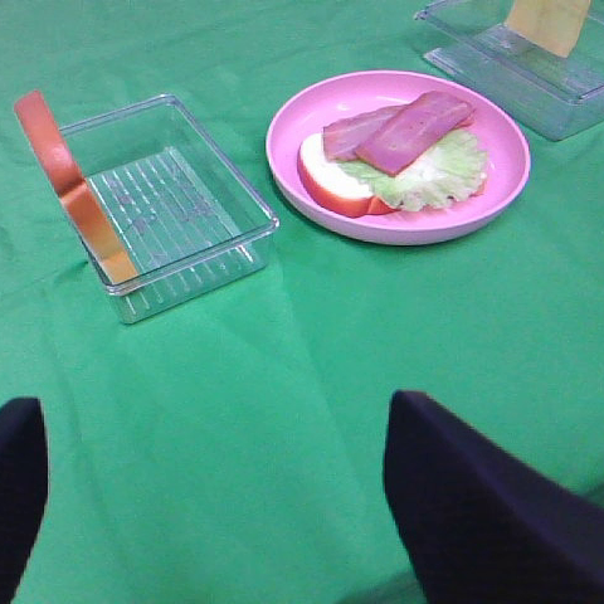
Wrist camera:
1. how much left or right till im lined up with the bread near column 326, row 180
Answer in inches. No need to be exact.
4in right
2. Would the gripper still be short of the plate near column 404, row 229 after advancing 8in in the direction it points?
yes
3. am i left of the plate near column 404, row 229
yes
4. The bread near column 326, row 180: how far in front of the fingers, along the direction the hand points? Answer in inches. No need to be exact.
15in
